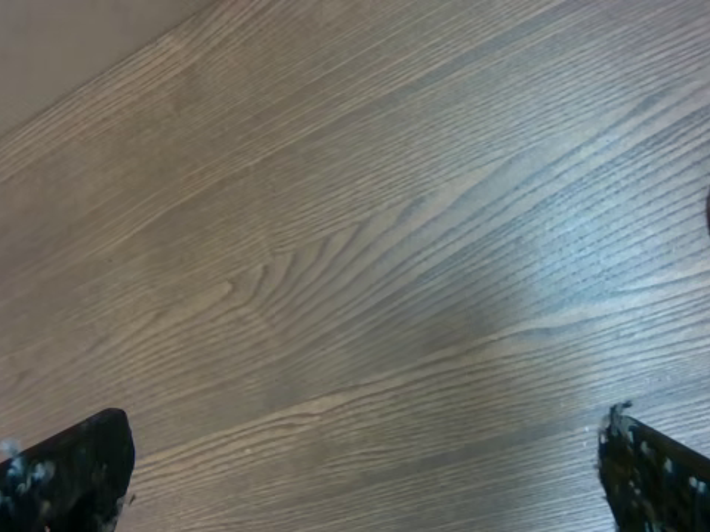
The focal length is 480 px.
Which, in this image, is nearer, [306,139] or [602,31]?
[602,31]

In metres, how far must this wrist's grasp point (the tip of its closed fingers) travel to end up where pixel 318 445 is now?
0.324

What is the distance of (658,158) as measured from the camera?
0.328 metres

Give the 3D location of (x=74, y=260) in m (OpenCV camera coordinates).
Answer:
(-0.284, -0.005, 0.495)

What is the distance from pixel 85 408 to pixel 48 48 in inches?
13.54

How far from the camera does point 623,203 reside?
333 millimetres

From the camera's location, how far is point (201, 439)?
43.2 cm

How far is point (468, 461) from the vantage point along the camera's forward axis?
0.357 metres

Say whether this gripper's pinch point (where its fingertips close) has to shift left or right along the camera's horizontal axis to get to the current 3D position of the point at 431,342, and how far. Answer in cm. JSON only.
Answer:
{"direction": "right", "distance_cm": 5.7}

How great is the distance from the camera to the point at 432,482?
1.195ft

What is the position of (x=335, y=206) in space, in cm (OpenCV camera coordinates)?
(-1.6, -5.0, 40.5)

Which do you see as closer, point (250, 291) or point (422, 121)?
point (422, 121)

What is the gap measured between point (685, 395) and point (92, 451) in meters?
0.358

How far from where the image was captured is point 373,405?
0.383 meters

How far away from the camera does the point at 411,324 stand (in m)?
0.378

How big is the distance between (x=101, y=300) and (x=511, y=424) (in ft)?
1.300

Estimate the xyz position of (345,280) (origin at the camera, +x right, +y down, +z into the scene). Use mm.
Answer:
(-8, 12, 398)

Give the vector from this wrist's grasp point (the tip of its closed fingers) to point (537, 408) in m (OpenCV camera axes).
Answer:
(0.130, 0.070, 0.248)

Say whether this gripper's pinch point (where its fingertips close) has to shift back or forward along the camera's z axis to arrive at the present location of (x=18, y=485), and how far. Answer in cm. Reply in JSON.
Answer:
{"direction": "back", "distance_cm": 2.8}

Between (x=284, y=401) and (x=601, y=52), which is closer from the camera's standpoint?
(x=601, y=52)

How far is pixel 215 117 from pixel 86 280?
20.9 centimetres

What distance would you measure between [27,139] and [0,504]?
58.2cm

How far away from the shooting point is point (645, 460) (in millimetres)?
78

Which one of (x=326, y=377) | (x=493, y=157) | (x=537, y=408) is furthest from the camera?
(x=326, y=377)

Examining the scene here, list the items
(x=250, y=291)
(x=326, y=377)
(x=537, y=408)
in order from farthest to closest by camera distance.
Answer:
(x=250, y=291)
(x=326, y=377)
(x=537, y=408)

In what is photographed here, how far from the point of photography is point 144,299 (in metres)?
0.464

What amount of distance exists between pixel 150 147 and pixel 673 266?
0.460 metres
